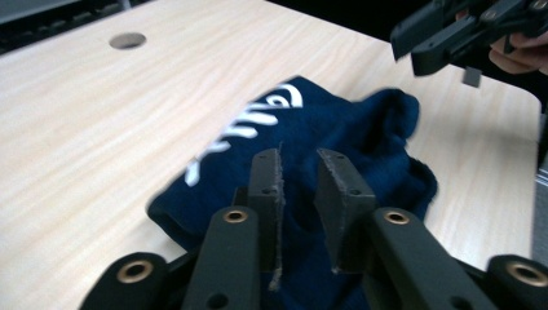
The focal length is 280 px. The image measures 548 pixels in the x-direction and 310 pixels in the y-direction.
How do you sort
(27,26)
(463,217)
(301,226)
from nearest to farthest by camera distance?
(301,226)
(463,217)
(27,26)

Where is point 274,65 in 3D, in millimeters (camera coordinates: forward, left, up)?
(382, -1, 122)

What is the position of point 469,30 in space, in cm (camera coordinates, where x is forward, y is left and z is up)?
(17.6, -12.3, 7.9)

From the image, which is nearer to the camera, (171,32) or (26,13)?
(171,32)

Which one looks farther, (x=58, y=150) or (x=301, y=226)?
(x=58, y=150)

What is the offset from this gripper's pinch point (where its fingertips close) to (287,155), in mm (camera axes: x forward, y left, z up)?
(101, -1, 7)

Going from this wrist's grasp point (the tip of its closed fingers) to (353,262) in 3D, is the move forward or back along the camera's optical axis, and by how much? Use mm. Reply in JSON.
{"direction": "back", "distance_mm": 34}

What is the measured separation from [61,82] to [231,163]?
0.28 m

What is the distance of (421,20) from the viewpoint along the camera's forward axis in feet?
0.66

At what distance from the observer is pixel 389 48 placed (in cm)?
43.2

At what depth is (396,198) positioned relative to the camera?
0.732ft

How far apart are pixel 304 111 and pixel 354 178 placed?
158 millimetres

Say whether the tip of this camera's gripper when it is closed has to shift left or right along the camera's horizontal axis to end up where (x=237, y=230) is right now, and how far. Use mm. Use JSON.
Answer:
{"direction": "left", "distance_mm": 18}

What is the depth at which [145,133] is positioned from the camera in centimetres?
28.7

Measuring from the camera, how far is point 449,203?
256 mm

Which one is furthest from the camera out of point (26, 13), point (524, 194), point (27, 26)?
point (27, 26)

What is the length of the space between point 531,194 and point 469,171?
56mm

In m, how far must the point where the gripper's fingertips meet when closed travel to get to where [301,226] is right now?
0.09

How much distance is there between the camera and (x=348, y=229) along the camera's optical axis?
77 millimetres

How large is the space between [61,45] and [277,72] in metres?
0.30

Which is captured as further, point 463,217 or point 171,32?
point 171,32

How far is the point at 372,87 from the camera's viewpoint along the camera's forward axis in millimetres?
365

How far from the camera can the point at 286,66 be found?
38.2cm

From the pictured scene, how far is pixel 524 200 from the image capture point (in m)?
0.26

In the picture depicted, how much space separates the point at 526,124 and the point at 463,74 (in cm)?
10.6

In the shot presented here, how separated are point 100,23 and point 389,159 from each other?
1.538 ft

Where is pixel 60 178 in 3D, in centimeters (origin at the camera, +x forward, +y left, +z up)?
(24.6, 19.0, -2.1)
